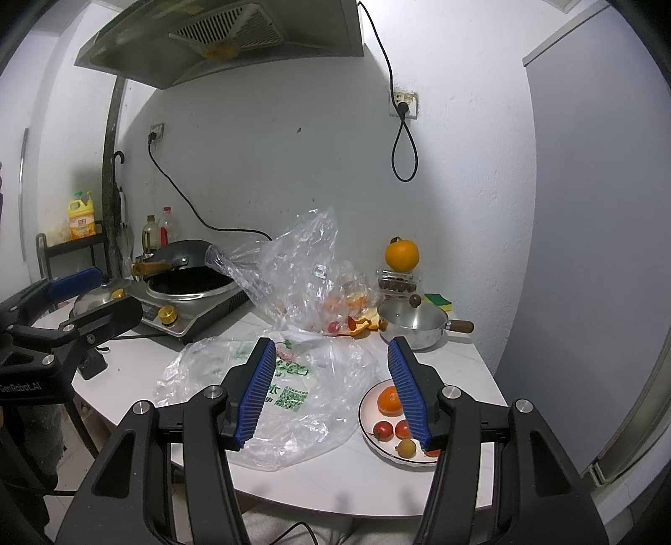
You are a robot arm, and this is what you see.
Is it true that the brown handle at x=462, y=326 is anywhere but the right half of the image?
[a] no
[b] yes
a
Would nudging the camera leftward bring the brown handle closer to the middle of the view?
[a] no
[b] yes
a
